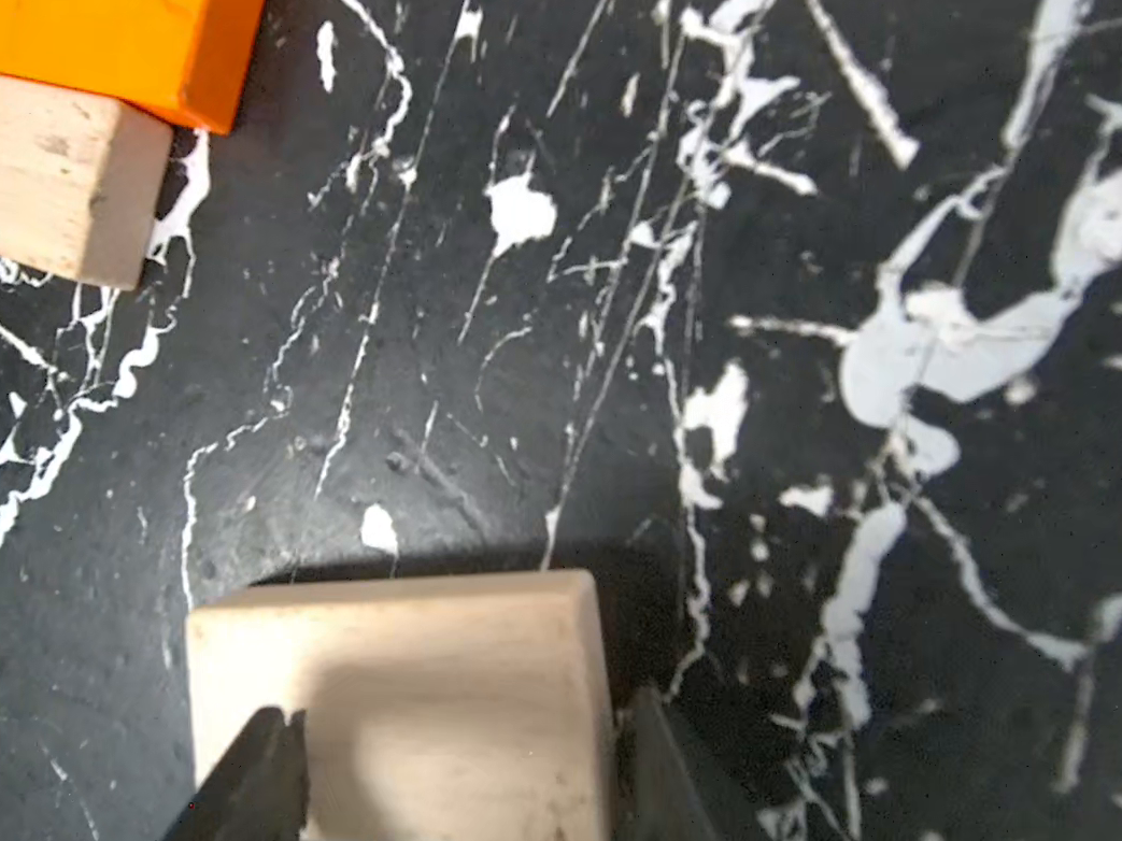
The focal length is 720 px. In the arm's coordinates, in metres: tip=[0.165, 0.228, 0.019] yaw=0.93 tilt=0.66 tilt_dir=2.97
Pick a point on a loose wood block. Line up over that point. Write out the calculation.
Loose wood block: at (425, 672)
Going straight down, the gripper lands at: (473, 741)
Gap right in the image ~ -0.004 m
Gap up in the image ~ 0.009 m
Image right, in the arm's axes = (cos(yaw), sin(yaw)) = (cos(0.93), sin(0.93)) = (0.598, 0.802)
Image up, in the arm's axes = (-sin(yaw), cos(yaw)) = (-0.802, 0.598)
Move = gap right * image right + gap up * image up = -0.004 * (0.598, 0.802) + 0.009 * (-0.802, 0.598) = (-0.010, 0.002) m
Target = tip + move = (0.165, 0.228) + (-0.010, 0.002) = (0.155, 0.230) m
Length of the move = sqrt((-0.010)**2 + 0.002**2) = 0.010 m
Lined up already (within 0.02 m)? 0.010 < 0.02, so yes
